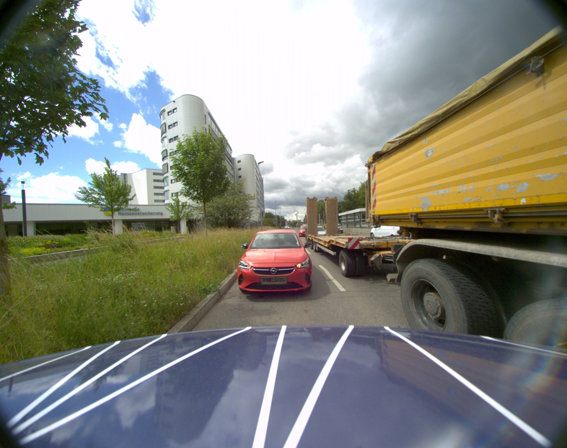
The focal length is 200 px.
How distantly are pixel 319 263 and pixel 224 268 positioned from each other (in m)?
4.15

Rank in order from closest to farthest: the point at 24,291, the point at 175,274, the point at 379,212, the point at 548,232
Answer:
the point at 548,232, the point at 379,212, the point at 24,291, the point at 175,274

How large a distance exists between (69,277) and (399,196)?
275 inches

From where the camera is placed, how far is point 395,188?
2.74 m

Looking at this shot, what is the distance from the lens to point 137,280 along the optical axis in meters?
4.36

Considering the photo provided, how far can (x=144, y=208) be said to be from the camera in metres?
34.7

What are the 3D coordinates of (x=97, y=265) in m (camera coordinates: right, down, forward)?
(-4.91, 1.04, 5.24)

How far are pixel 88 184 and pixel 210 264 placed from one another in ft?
53.9

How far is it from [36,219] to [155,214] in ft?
46.5

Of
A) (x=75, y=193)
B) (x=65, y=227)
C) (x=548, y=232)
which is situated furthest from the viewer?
(x=65, y=227)

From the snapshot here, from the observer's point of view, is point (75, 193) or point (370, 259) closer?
point (370, 259)

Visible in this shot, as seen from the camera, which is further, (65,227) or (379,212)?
(65,227)

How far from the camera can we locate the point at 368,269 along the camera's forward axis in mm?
5724

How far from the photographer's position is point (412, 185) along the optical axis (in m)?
2.35

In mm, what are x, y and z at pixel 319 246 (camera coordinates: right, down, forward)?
(1547, 892, 8699)

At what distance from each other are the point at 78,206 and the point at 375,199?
4277cm

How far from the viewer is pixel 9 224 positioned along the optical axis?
1283 inches

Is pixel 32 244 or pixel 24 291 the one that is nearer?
pixel 24 291

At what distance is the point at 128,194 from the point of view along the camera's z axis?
16.1 meters

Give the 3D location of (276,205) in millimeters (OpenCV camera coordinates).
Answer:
(-2395, -5749, 56510)

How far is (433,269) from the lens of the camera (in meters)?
2.84

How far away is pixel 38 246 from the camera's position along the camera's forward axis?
11.6 m

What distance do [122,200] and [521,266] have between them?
21.6m
